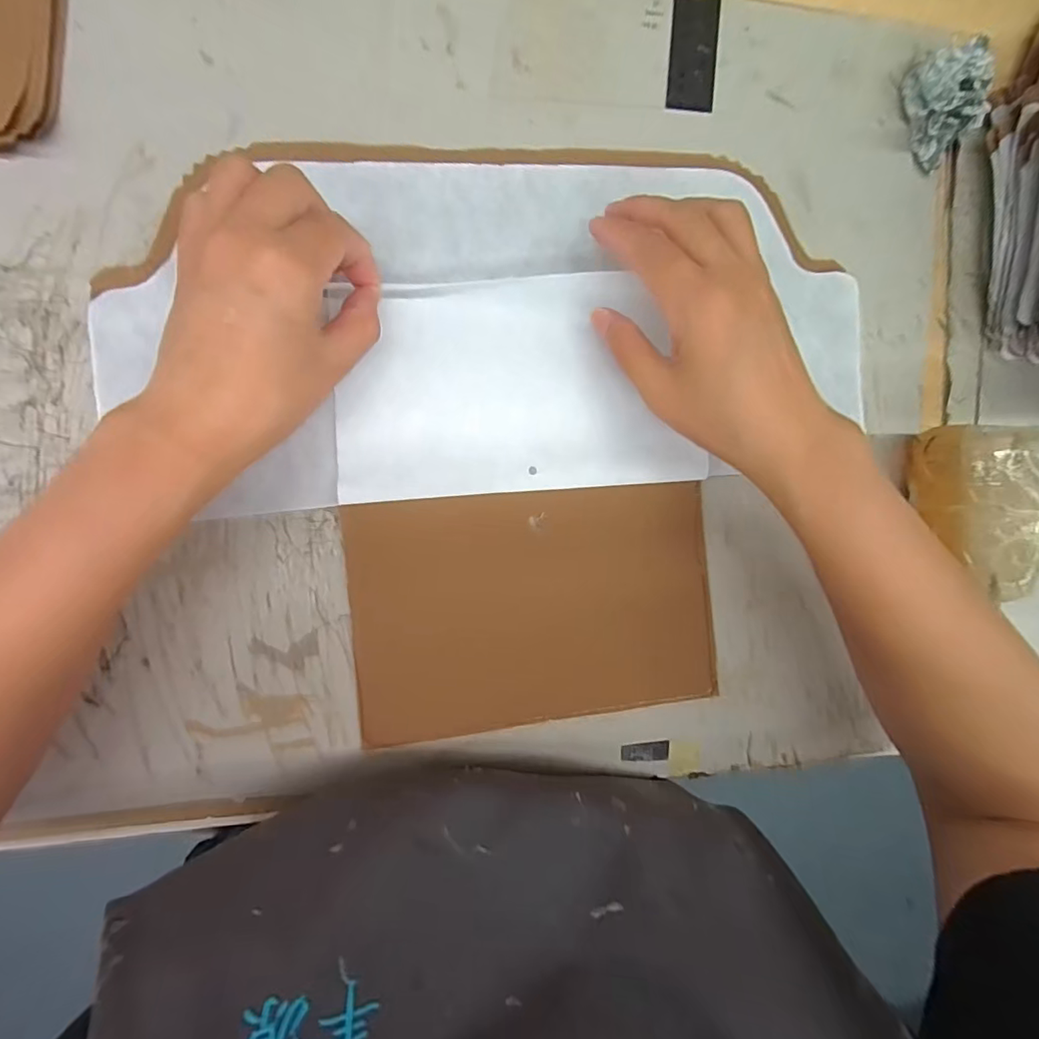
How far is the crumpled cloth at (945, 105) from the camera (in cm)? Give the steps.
Opposite edges: (931, 50), (931, 173)
Physical size: about 7.3 cm
Apparent size = 173 - 50 = 123 px
Focal length: about 530 px
Depth = focal length * physical size / apparent size = 530 * 7.3 / 123 = 31.5 cm
